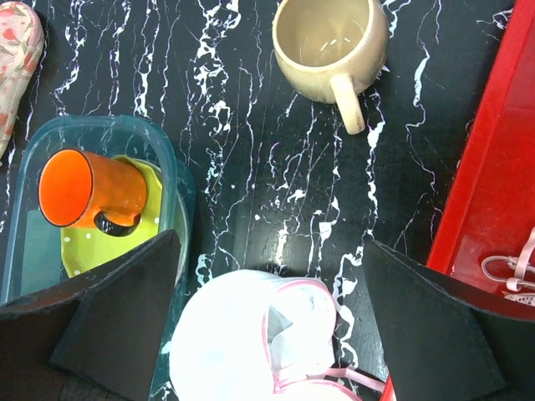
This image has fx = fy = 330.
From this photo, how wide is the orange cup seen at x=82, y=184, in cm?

8 cm

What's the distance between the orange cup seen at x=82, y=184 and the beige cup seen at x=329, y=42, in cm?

31 cm

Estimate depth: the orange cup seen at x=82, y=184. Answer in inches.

14 in

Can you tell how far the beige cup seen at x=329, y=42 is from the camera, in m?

0.34 m

